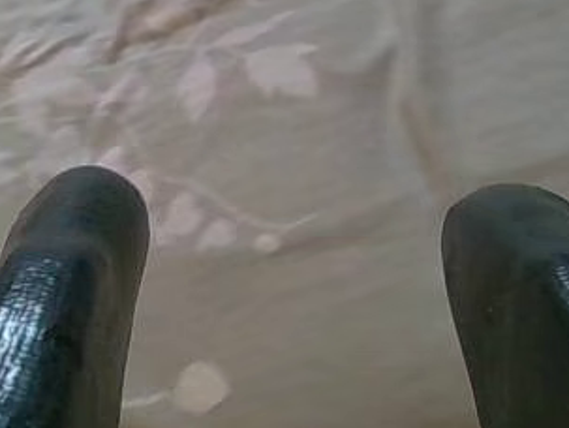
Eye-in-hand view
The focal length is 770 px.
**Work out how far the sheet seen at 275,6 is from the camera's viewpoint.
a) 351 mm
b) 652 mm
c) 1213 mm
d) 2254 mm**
a)

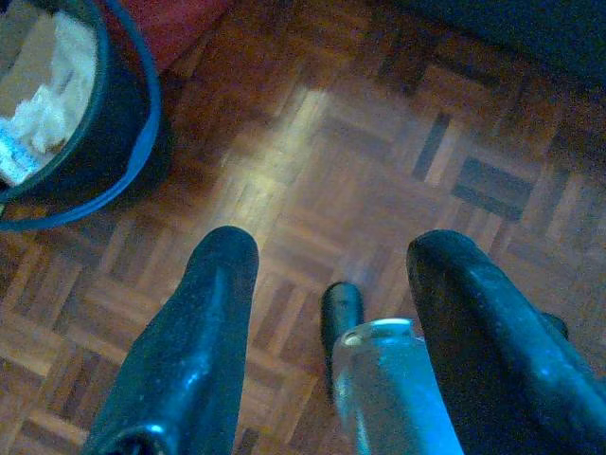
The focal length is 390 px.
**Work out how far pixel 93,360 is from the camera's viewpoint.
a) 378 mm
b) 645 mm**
b)

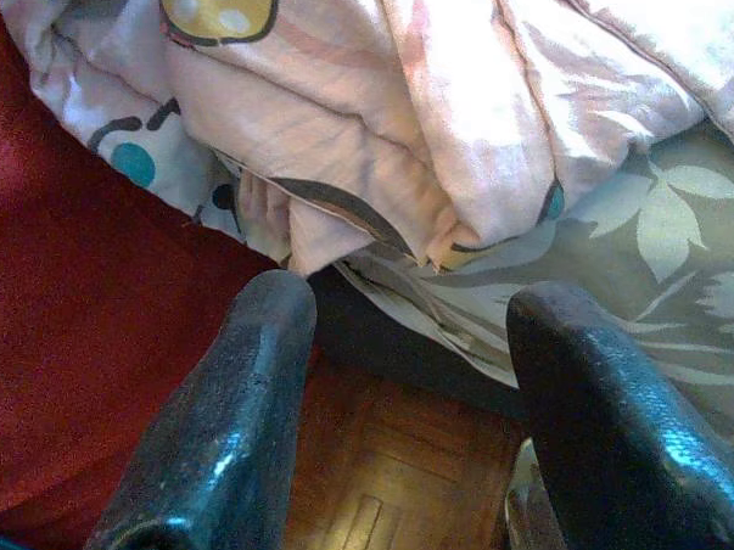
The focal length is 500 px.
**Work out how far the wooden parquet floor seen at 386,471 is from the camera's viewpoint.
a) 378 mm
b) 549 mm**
b)

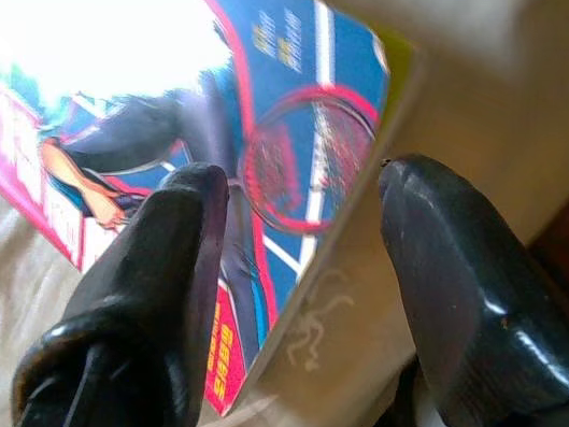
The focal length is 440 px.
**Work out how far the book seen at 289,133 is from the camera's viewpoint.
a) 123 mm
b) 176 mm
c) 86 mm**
a)

